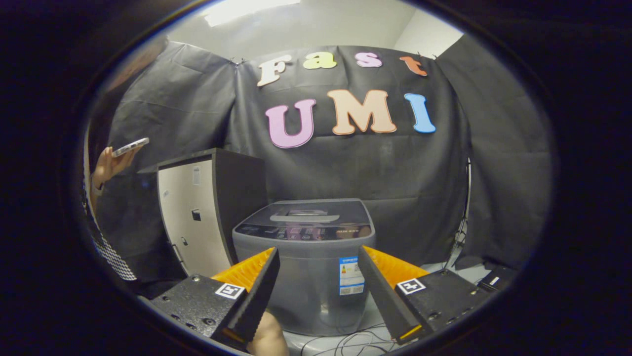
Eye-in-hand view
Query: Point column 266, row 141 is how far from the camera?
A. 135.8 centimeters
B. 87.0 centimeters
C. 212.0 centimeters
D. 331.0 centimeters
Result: B. 87.0 centimeters
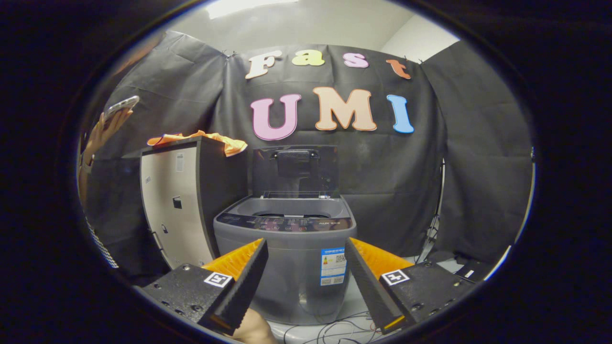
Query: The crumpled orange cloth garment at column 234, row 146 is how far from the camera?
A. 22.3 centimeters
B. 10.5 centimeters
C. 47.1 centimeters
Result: C. 47.1 centimeters
